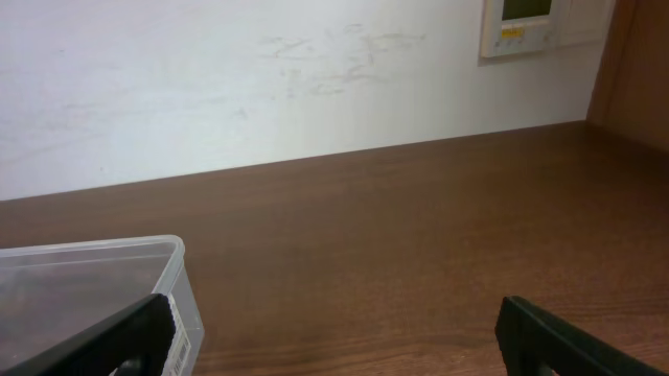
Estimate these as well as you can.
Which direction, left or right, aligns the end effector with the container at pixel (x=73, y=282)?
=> Left
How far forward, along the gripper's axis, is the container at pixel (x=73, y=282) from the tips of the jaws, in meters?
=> 0.148 m
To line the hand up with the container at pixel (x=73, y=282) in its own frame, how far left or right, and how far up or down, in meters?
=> 0.216 m left, 0.118 m down
